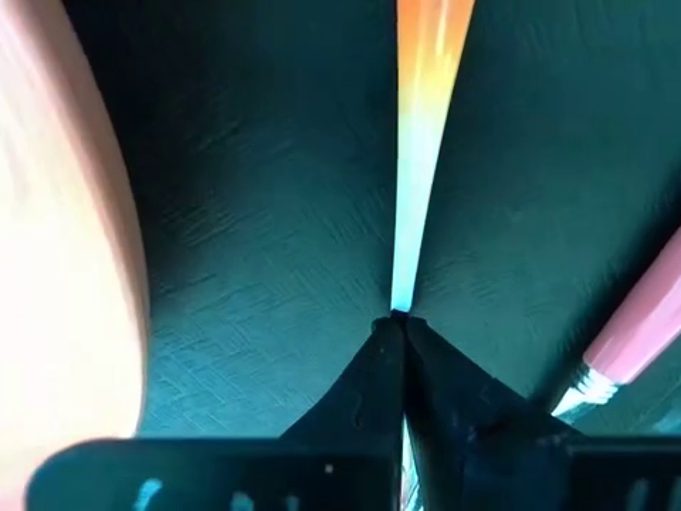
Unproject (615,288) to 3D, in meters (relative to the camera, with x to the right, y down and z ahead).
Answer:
(0.064, 0.008, 0.103)

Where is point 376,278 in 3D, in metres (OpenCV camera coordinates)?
(0.009, 0.006, 0.110)

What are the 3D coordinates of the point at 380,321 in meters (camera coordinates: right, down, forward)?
(0.009, 0.014, 0.098)

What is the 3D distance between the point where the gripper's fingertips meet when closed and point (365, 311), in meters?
0.015

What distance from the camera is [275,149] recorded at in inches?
3.67

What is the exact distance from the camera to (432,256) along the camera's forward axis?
105 mm

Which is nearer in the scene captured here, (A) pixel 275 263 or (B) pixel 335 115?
(B) pixel 335 115

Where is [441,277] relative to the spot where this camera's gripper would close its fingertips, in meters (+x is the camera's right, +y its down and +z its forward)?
(0.007, -0.015, 0.000)

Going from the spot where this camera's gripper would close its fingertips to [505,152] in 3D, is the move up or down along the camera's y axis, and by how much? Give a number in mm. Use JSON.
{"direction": "up", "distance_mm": 40}

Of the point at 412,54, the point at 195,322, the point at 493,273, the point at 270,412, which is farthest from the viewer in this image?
the point at 270,412

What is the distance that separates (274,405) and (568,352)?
0.290ft

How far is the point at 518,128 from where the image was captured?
0.084 metres

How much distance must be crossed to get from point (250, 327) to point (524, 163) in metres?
0.080

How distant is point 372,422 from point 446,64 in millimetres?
59

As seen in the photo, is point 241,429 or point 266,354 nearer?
point 266,354

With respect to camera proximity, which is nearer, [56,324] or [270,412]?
[56,324]

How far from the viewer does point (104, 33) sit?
8.4 centimetres

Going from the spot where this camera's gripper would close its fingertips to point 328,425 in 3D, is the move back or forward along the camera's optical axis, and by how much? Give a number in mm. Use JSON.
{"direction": "back", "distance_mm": 50}

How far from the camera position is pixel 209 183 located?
0.100m

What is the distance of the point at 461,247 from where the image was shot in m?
0.102

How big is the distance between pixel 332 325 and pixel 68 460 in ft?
0.288

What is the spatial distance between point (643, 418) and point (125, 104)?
0.157 meters

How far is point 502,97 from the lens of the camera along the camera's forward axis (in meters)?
0.081

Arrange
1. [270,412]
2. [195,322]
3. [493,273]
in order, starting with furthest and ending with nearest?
[270,412], [195,322], [493,273]

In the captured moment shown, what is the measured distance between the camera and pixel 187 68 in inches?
3.37

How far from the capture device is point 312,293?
11.5cm
